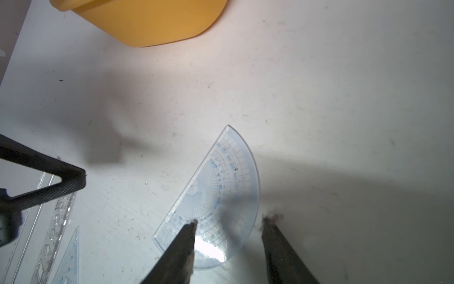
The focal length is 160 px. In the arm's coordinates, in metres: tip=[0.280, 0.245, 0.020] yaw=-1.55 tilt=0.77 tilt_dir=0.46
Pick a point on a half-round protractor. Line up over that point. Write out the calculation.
Half-round protractor: at (218, 199)
Going straight down, the gripper lands at: (236, 225)
Offset right in the image ≈ -0.014 m
Offset up in the image ≈ 0.015 m
Image right, in the arm's axes = (cos(yaw), sin(yaw)) = (cos(-1.55), sin(-1.55)) = (0.021, -1.000)
Image up, in the arm's axes = (-sin(yaw), cos(yaw)) = (1.000, 0.021)
Move = offset right × image right + offset up × image up = -0.014 × (0.021, -1.000) + 0.015 × (1.000, 0.021) = (0.015, 0.014) m
Target = tip + move = (0.280, 0.245) + (0.015, 0.014) = (0.295, 0.259) m
Length of the move = √(0.015² + 0.014²) = 0.021 m
Lined up to begin with (within 0.02 m)? 0.021 ≥ 0.02, so no
